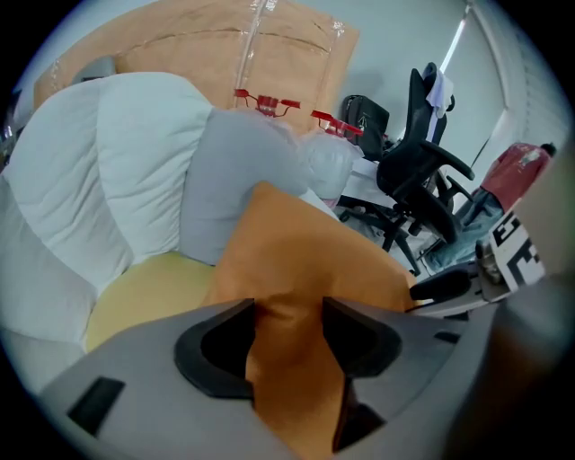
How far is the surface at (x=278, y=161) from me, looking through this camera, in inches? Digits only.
10.0
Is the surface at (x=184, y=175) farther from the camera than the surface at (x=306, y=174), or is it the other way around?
surface at (x=306, y=174)
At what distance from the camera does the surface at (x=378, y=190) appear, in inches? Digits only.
37.0
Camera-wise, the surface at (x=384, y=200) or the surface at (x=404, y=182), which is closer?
surface at (x=404, y=182)
